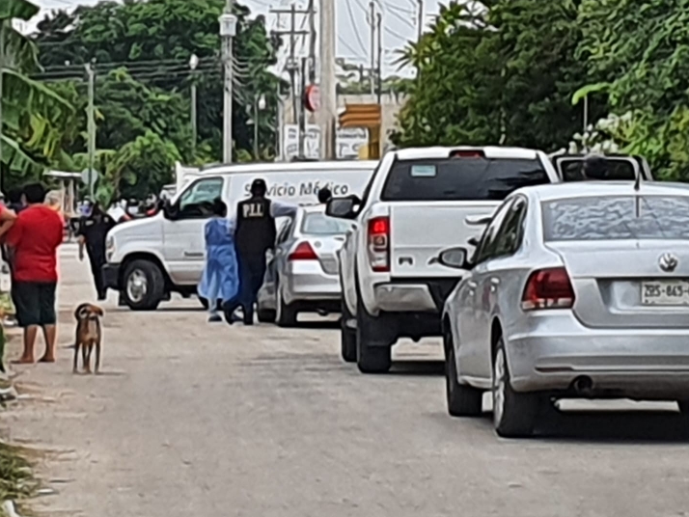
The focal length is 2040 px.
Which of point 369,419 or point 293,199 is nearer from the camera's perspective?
point 369,419

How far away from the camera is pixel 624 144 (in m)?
31.2

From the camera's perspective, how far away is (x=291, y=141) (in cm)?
7363

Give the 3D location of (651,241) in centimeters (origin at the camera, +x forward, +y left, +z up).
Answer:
(1274, -192, 11)

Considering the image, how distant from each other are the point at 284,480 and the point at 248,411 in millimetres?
4077

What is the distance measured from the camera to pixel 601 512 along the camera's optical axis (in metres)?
10.1

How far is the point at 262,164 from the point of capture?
32.6 meters

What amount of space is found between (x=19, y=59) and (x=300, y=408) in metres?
11.8

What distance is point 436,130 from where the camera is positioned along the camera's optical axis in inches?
1650

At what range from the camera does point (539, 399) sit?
1316 centimetres

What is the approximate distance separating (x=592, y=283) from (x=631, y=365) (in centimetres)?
55

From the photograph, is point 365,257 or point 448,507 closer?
point 448,507

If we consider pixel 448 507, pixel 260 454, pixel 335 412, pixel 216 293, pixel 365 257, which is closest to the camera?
pixel 448 507

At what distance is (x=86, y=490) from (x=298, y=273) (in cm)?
1488

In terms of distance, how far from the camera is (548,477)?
11393 mm

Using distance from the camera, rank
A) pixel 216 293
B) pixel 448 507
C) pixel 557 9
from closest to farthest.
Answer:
pixel 448 507 < pixel 216 293 < pixel 557 9

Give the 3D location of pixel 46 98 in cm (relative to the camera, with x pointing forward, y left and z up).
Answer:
(2535, 369, 198)

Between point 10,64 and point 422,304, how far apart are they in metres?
11.5

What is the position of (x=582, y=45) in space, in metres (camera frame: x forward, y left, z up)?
(31.56, -3.68, 3.29)

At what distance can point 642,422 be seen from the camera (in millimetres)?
14526

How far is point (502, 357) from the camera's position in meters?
13.2

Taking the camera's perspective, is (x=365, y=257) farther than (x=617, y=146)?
No

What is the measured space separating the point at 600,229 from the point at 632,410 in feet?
9.35
